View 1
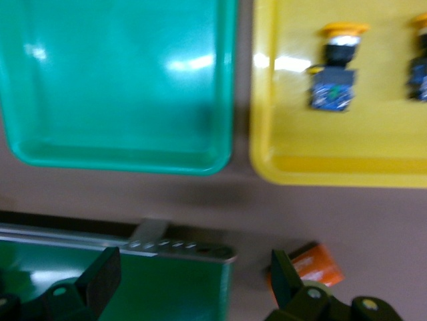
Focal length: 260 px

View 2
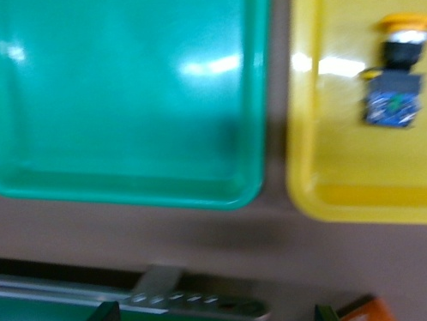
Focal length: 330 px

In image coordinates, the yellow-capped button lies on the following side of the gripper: right.
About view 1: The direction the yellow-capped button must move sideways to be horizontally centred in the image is left.
